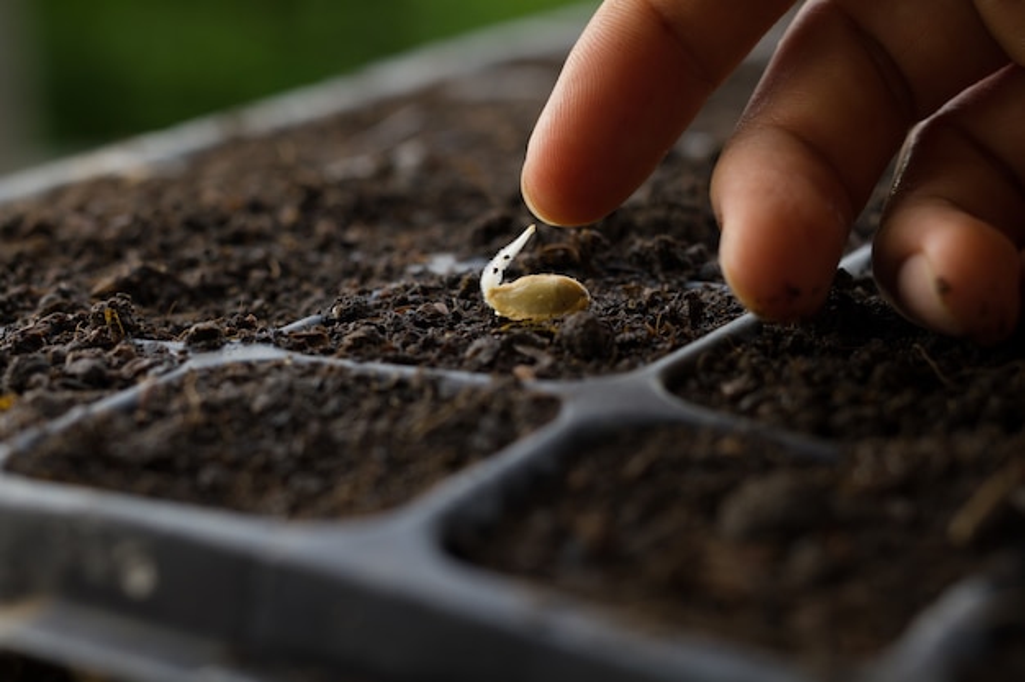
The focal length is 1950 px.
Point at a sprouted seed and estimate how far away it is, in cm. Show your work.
Pixel: (529, 288)
Opposite edges: (482, 273), (587, 306)
Apparent span = sqrt((587 - 482)^2 + (306 - 273)^2) = 110 px
Actual span ≈ 1.2 cm
Depth = focal length * actual span / apparent span = 1950 * 1.2 / 110 = 21.3 cm
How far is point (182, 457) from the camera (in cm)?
17.7
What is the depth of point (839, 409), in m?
0.181
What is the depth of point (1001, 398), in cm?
17.9
